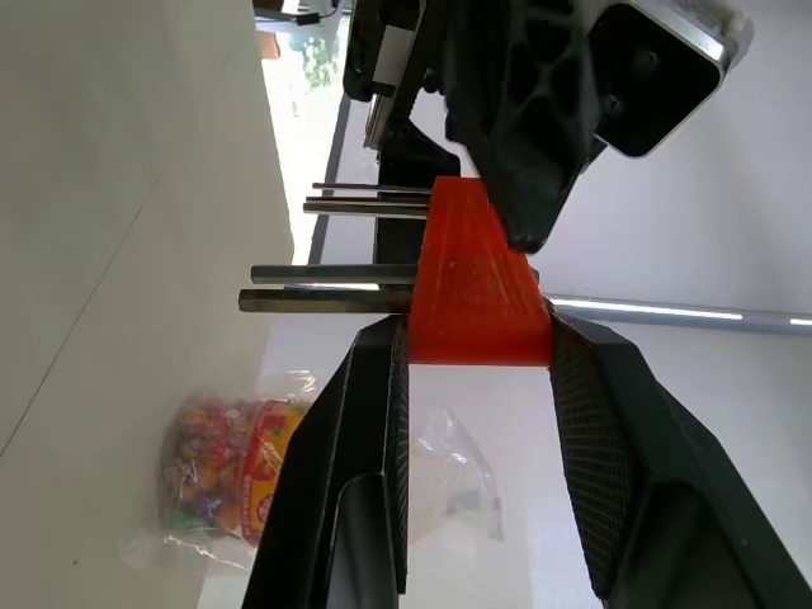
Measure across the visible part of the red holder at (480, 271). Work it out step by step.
Actual size ≈ 2.3 cm
Edges: (417, 270), (531, 272)
Size in the image = sqrt((531 - 417)^2 + (272 - 270)^2) = 114 px
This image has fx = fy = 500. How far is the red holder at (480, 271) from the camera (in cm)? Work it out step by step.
Depth = focal length * actual size / size in the image = 500 * 2.3 / 114 = 10.1 cm
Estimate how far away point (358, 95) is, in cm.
14.7
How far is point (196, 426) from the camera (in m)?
0.420
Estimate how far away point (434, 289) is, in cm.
10.0
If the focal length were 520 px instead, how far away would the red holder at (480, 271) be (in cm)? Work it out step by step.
Depth = focal length * actual size / size in the image = 520 * 2.3 / 114 = 10.5 cm
